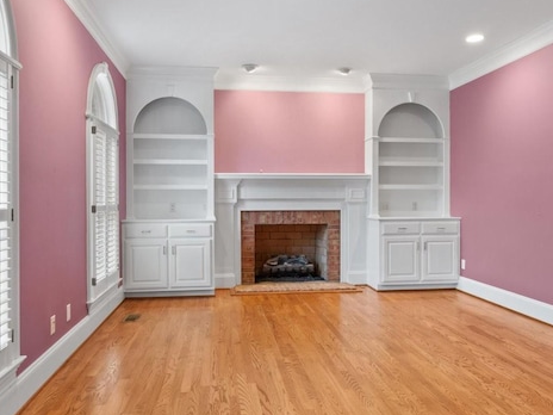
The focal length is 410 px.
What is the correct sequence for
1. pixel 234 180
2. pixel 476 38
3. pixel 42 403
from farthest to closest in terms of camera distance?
pixel 234 180
pixel 476 38
pixel 42 403

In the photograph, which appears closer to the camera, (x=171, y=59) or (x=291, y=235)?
(x=171, y=59)

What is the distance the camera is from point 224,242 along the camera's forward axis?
5.45 meters

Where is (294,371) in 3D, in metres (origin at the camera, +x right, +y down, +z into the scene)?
(0.13, 1.11, 2.80)

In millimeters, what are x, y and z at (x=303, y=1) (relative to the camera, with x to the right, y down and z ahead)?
(220, -1669, 3356)

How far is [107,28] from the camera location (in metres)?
3.88

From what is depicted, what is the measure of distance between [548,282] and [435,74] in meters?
2.94

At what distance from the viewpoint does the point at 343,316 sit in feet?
13.6

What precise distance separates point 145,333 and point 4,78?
2334 millimetres

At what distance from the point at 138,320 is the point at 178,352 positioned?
1.07 m

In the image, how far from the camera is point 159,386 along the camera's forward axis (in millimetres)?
2583

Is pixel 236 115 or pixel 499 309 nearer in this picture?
pixel 499 309

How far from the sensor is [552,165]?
12.6 ft

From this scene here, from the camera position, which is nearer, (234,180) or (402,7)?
(402,7)

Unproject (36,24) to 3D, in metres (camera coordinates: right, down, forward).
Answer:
(-1.47, -1.13, 2.58)

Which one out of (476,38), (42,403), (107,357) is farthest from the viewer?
(476,38)

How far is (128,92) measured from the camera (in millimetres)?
5093

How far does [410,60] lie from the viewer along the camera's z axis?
4.82 meters

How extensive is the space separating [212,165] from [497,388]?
12.5 feet

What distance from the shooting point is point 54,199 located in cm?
285

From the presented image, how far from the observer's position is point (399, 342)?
337 centimetres

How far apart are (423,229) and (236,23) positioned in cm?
336

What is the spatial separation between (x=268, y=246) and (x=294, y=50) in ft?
9.06
